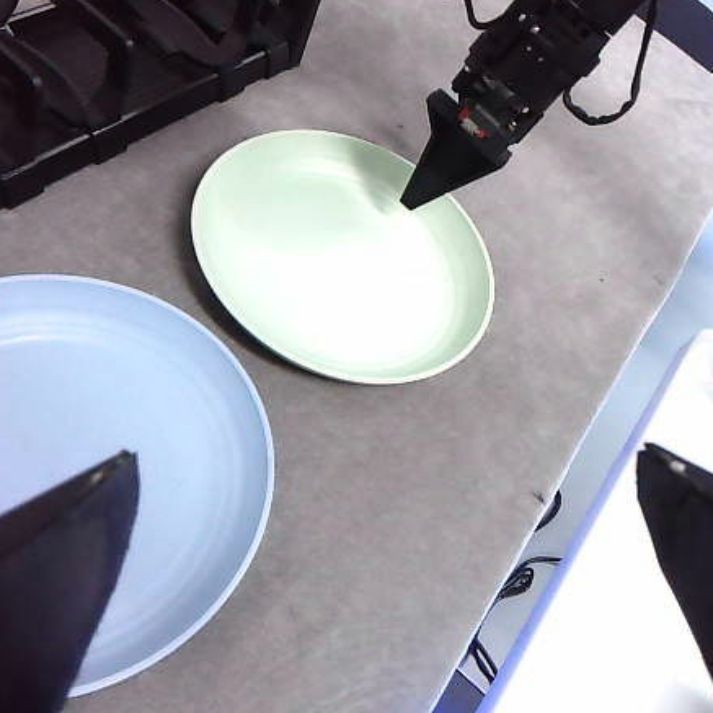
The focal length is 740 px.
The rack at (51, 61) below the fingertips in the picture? No.
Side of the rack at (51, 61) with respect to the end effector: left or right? Left, I think.
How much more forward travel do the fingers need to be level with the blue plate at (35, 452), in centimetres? The blue plate at (35, 452): 19.2 cm.
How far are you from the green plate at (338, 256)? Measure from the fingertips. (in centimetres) Roughly 36.3 cm.
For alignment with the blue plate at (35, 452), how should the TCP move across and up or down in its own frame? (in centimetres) The gripper should go 16.7 cm left and 10.9 cm down.
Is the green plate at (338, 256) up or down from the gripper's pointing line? You'd move down.
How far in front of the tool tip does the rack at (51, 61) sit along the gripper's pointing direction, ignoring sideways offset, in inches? Roughly 15.3 in.
